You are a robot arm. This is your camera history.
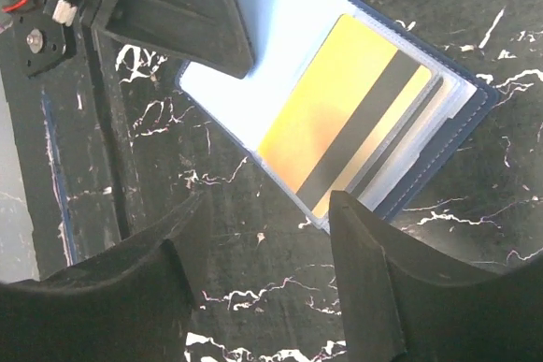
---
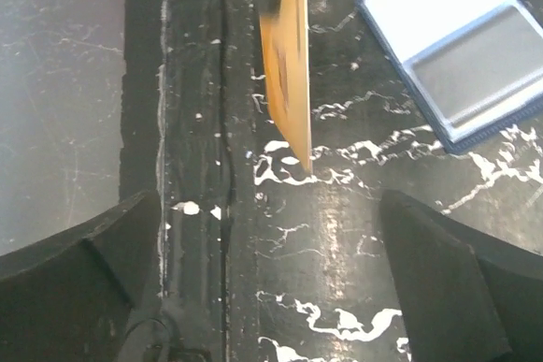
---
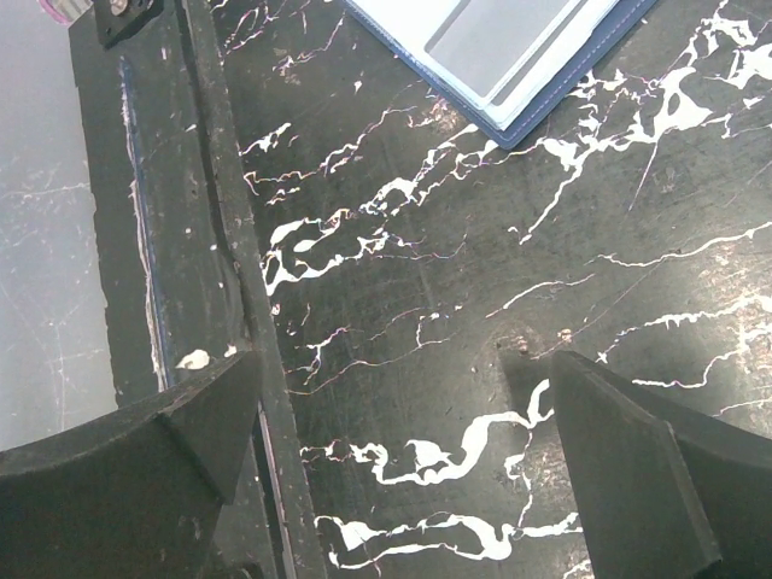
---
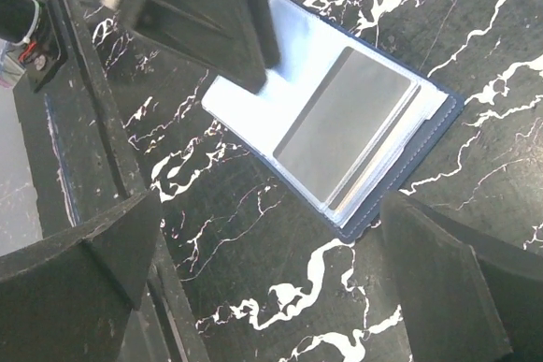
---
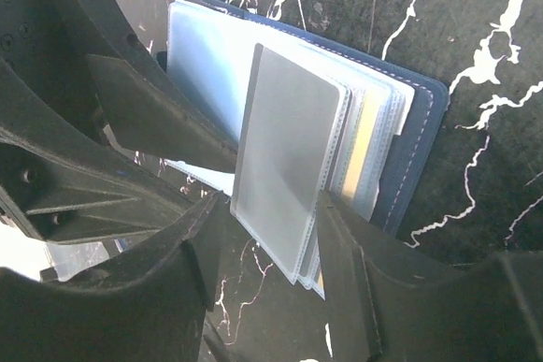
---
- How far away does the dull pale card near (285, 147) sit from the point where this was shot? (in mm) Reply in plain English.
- The dull pale card near (285, 147) sits about 162 mm away.
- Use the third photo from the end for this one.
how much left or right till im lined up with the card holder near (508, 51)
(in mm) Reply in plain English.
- Around 51 mm to the right.
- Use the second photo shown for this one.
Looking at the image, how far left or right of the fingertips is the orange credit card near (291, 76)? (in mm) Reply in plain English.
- 9 mm to the right, approximately.
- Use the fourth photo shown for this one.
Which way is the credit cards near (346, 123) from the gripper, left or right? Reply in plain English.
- That's right.
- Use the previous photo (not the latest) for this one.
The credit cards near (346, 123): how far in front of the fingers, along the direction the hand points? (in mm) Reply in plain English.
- 82 mm.
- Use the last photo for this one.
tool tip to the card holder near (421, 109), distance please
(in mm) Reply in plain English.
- 61 mm in a straight line.
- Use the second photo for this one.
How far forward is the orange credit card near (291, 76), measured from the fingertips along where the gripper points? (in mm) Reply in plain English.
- About 48 mm along the axis.
